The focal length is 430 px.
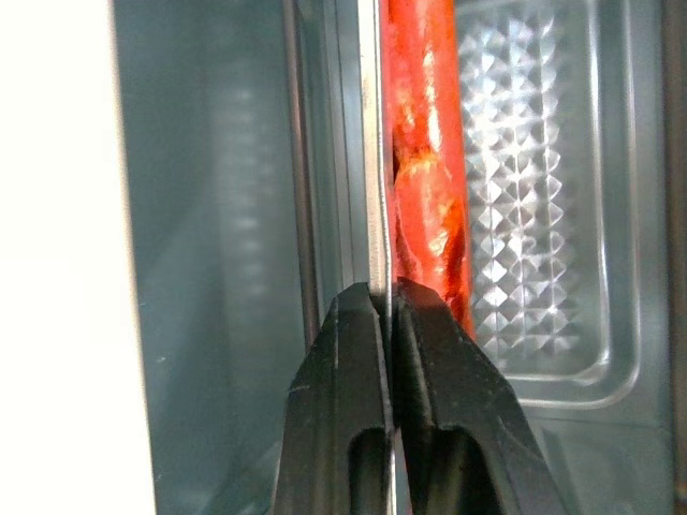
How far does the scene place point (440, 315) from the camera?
0.073m

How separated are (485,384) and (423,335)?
0.040 ft

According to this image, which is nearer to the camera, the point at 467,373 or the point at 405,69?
the point at 467,373

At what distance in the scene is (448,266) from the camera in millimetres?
104

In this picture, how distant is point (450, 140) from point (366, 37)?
34 mm

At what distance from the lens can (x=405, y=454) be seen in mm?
65

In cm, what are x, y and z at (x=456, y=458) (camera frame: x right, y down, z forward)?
(1.6, 2.7, 5.7)

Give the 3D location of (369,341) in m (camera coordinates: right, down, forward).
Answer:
(0.005, 0.014, 0.069)

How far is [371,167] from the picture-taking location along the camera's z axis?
82 millimetres

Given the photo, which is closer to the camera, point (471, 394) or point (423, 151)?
point (471, 394)

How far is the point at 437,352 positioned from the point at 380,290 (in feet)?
0.059

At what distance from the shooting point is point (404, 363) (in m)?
0.069

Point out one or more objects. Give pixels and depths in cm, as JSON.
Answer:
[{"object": "sausage tray", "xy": [373, 161], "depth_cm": 8.2}]

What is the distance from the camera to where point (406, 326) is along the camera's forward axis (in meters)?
0.072

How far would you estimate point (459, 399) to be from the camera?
0.192 feet

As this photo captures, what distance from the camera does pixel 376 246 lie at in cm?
8.1

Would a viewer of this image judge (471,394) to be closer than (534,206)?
Yes

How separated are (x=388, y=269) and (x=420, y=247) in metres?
0.025
